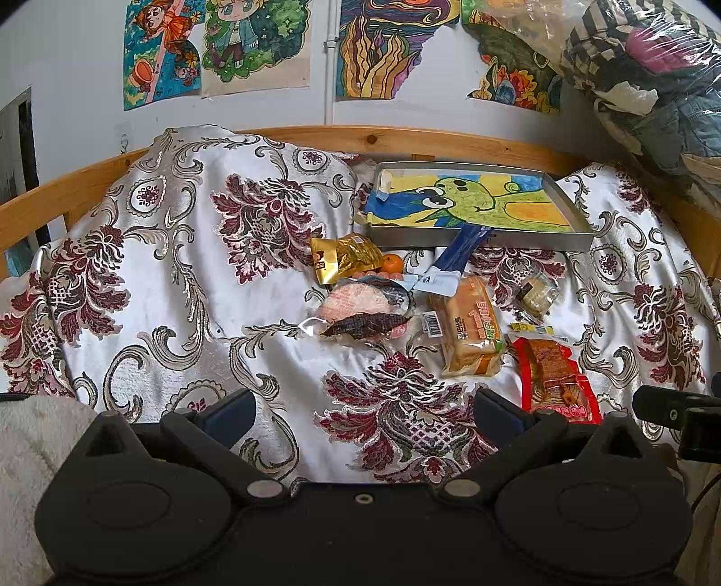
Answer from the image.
Estimate the distance between the camera and the surface at <432, 99>.
A: 24.4 inches
B: 7.2 inches
C: 13.3 inches
-> A: 24.4 inches
How much distance separates the camera from the surface at <227, 107>?
A: 14.9 inches
B: 9.0 inches
C: 24.4 inches
D: 5.5 inches
-> C: 24.4 inches
Depth to the surface at <294, 120>, please.
A: 43.1 inches
B: 15.1 inches
C: 25.5 inches
D: 72.9 inches
-> C: 25.5 inches
